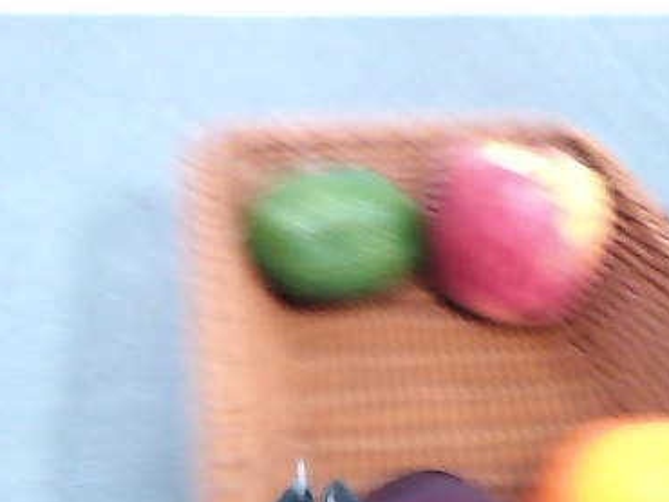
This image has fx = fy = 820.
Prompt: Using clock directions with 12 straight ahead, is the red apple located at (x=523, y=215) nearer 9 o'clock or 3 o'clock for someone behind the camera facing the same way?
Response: 3 o'clock.

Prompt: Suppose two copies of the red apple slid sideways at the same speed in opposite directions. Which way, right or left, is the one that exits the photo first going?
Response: Right.

